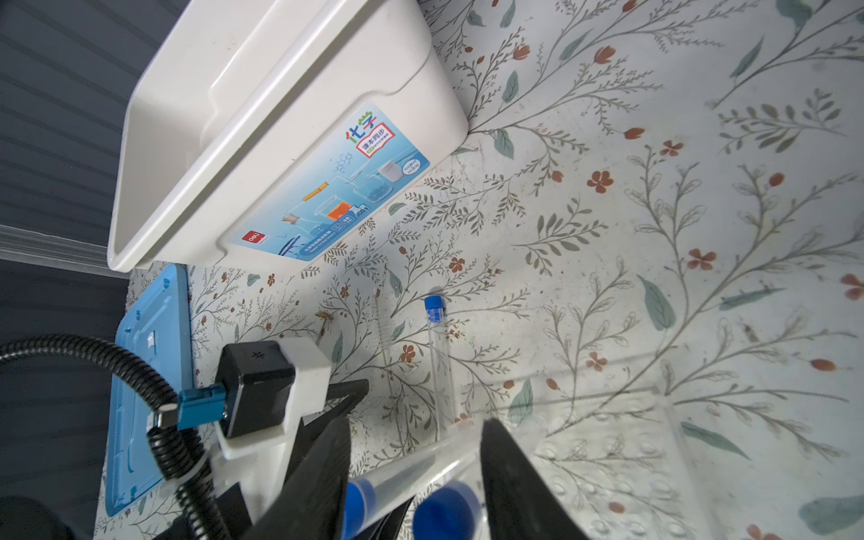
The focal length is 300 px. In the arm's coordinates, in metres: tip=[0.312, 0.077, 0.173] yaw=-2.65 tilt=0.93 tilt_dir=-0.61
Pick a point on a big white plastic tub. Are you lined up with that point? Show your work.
Big white plastic tub: pixel (295, 105)
Where the gripper would land if it went straight down: (524, 398)
Error right in the image ≈ -0.090 m
Error up in the image ≈ 0.169 m
Image right, in the arm's axes = (cos(yaw), sin(yaw)) = (cos(-2.65), sin(-2.65)) = (-0.882, -0.472)
Image up, in the arm's axes = (-sin(yaw), cos(yaw)) = (0.472, -0.882)
Move = error right × image right + error up × image up = -0.090 × (-0.882, -0.472) + 0.169 × (0.472, -0.882) = (0.159, -0.107) m
New position = tip + move = (0.312, 0.077) + (0.159, -0.107) = (0.471, -0.030) m
Distance to move = √(0.159² + (-0.107)²) = 0.192 m
Lined up (within 0.02 m)? 0.192 ≥ 0.02, so no
